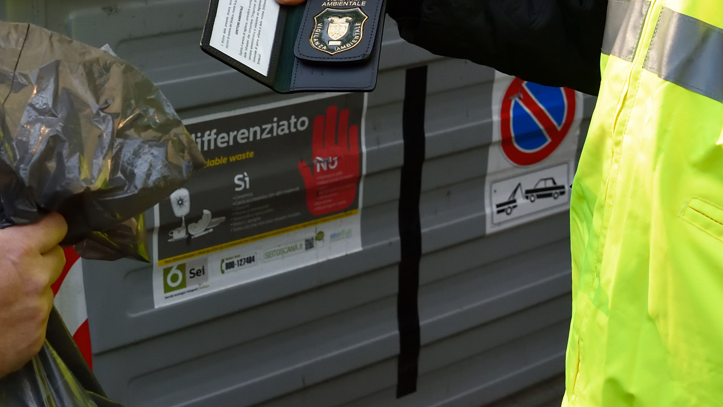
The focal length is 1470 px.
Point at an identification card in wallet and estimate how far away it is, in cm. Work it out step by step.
Pixel: (295, 35)
Opposite edges: (205, 20), (380, 49)
Apparent size = √((380 - 205)² + (49 - 20)²) = 177 px
Physical size ≈ 19.1 cm
Distance from the camera = focal length × physical size / apparent size = 1470 × 19.1 / 177 = 158.6 cm
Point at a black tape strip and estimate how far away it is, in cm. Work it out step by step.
Pixel: (412, 227)
Opposite edges: (403, 395), (417, 68)
Apparent size = √((417 - 403)² + (395 - 68)²) = 327 px
Physical size ≈ 46.9 cm
Distance from the camera = focal length × physical size / apparent size = 1470 × 46.9 / 327 = 210.8 cm
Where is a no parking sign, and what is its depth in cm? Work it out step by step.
Pixel: (529, 151)
Opposite edges: (518, 223), (541, 85)
Apparent size = √((541 - 518)² + (223 - 85)²) = 140 px
Physical size ≈ 21.2 cm
Distance from the camera = focal length × physical size / apparent size = 1470 × 21.2 / 140 = 222.6 cm
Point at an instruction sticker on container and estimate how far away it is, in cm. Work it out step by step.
Pixel: (262, 196)
Opposite edges: (154, 287), (364, 111)
Apparent size = √((364 - 154)² + (287 - 111)²) = 274 px
Physical size ≈ 35.9 cm
Distance from the camera = focal length × physical size / apparent size = 1470 × 35.9 / 274 = 192.6 cm
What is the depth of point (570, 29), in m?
1.595
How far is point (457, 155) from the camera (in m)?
2.142
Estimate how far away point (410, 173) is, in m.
2.087
